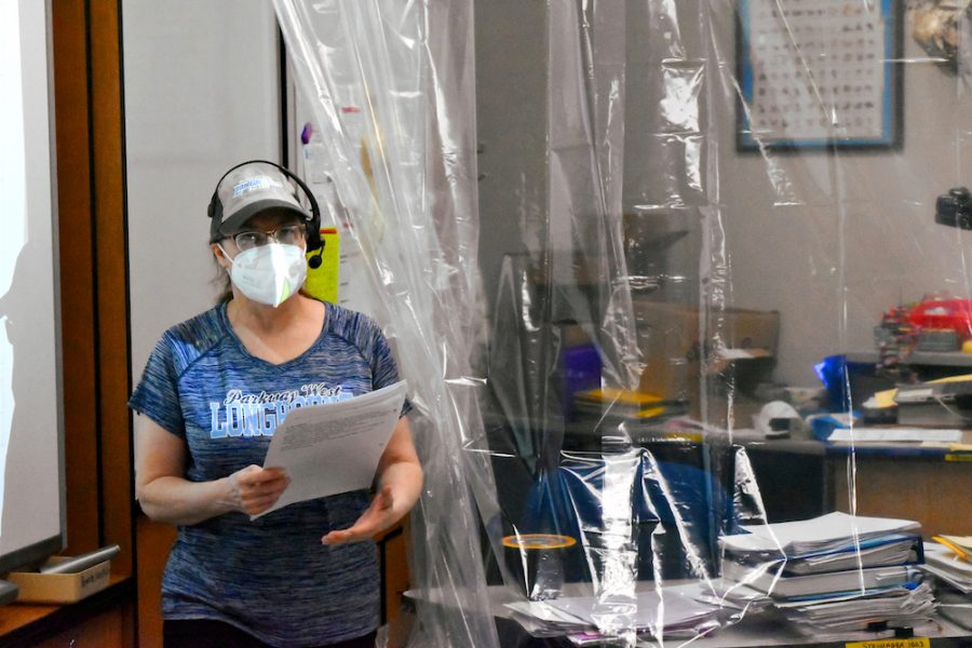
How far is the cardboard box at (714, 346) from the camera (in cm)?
487.6
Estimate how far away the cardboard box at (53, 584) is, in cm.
467.3
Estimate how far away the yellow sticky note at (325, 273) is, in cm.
522.5
